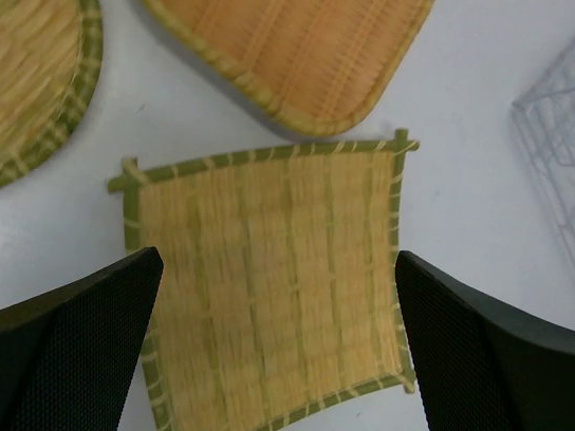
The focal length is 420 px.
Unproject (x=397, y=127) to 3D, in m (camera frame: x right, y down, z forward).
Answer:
(0.089, -0.071, 0.331)

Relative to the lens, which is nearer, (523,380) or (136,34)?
(523,380)

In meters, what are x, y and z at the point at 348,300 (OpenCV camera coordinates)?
(0.049, 0.068, 0.332)

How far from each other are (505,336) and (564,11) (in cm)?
47.9

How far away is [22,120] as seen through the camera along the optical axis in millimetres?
202

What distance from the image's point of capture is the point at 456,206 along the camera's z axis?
0.377m

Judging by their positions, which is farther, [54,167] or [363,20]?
[363,20]

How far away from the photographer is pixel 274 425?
1.028 feet

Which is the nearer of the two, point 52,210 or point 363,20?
point 52,210

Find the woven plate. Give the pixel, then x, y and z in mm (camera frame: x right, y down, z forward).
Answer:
[273, 298], at (-10, 60, 299)

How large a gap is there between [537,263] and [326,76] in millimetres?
339

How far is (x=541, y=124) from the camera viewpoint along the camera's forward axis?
42.0 centimetres

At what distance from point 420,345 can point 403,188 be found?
0.784 ft

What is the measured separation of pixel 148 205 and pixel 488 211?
1.051 feet

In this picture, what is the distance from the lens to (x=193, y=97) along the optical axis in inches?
9.92

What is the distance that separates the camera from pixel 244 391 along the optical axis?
29.8 centimetres

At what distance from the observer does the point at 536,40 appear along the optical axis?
15.65 inches

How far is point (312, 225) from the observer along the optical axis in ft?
1.004
